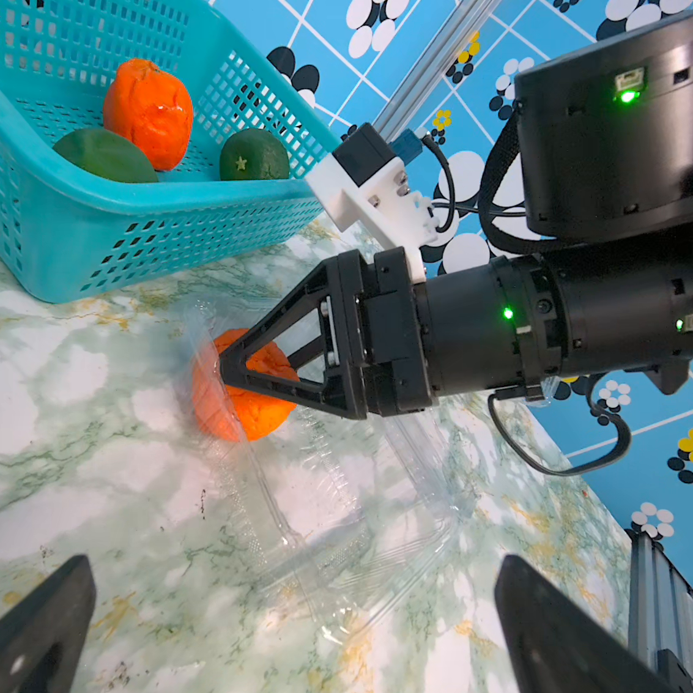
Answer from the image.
Measured along the approach axis, the fingertips are short of the teal basket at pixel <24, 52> by 12.6 inches.
With respect to the fingers, the teal basket is located on the left.
In my own camera frame, to point at the teal basket I have to go up.
Moving straight along its axis, the tool tip reaches the level of the container at pixel <350, 498> after 6.1 inches.
To aim the arm at the orange at pixel <147, 100>, jog it 4.5 inches left and 4.1 inches up.
Lining up the fingers on the green fruit at pixel <93, 148> means moving them 4.4 inches left and 3.0 inches up.
